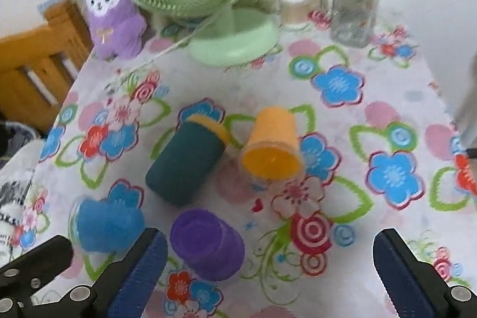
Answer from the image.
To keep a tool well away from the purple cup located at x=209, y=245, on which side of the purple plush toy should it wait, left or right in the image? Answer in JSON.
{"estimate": "left"}
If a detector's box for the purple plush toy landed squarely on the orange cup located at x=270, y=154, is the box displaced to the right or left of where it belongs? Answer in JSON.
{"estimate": "right"}
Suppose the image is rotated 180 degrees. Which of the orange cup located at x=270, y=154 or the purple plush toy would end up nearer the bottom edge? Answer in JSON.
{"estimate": "the purple plush toy"}
